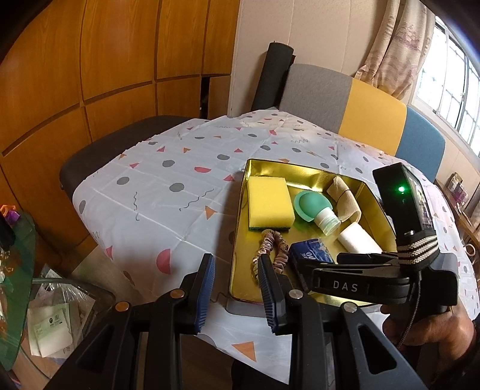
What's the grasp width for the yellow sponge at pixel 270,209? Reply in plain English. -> Looks like 7.0 centimetres.
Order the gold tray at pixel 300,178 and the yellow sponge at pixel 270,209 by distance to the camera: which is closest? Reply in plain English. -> The yellow sponge is closer to the camera.
